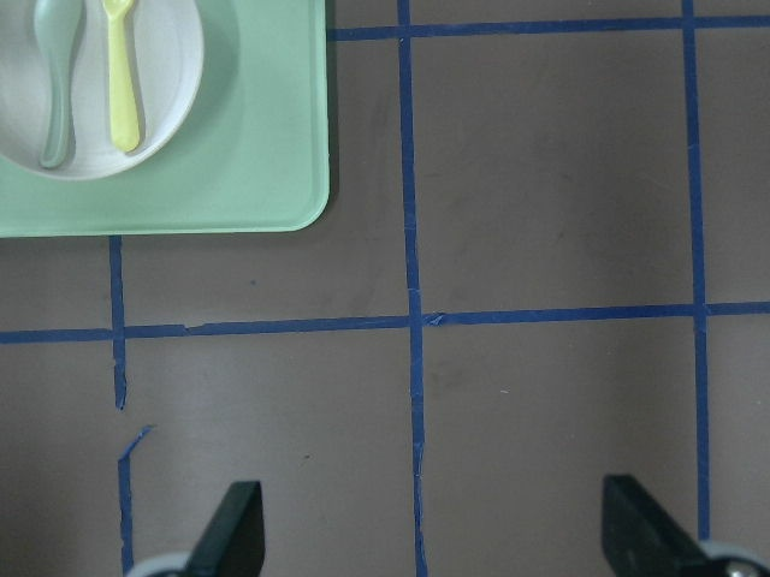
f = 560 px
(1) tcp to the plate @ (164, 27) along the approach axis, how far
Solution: 31.5cm
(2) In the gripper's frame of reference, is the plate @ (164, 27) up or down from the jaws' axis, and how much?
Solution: 24.0cm up
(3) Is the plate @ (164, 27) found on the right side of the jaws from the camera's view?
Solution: no
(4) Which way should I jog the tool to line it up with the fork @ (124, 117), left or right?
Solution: left
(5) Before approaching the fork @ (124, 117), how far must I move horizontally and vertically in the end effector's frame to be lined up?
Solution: 22.4cm left and 16.6cm up
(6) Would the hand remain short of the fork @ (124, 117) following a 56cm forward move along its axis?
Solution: no
